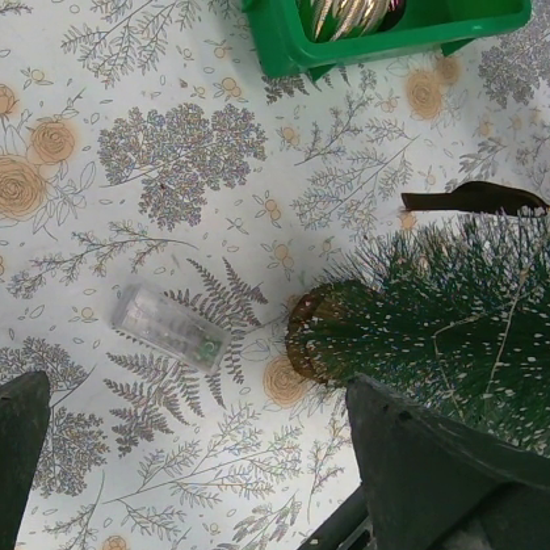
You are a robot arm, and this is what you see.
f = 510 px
Looking at the image, is the green bin at pixel column 449, row 25 situated on the gripper's left or right? -> right
Would the gripper have to move left or right to meet the tree at pixel column 483, row 315? -> right
Advance the TCP 80 centimetres along its approach direction: would it remain short of the green bin at pixel column 449, row 25? Write 1 for yes and 0 for no. -> 0
How much further along its pointing direction must the tool tip go to reach the level of the tree at pixel column 483, row 315? Use cm. Digits only. -> 5.1
